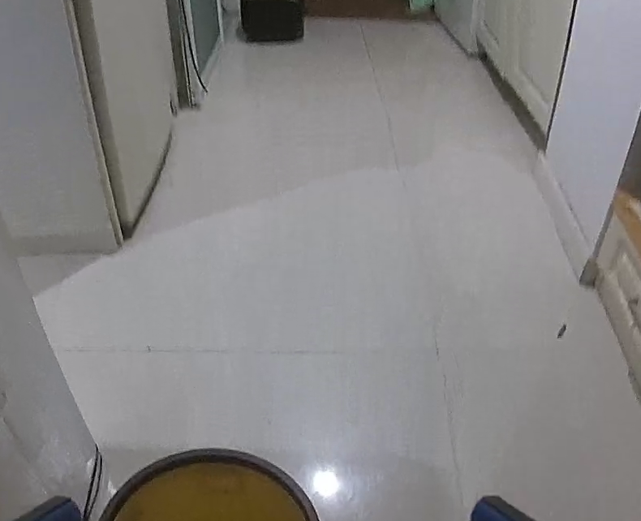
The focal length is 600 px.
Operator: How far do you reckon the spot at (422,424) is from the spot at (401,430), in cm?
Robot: ~4.1 centimetres
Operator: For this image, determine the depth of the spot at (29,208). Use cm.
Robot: 128.4 centimetres or so.
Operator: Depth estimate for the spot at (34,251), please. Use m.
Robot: 1.360 metres from the camera.
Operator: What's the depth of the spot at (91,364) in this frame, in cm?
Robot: 110.4 centimetres or so.
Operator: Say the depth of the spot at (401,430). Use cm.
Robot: It's roughly 100.7 centimetres from the lens.
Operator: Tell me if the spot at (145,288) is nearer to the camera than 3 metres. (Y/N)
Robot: Y
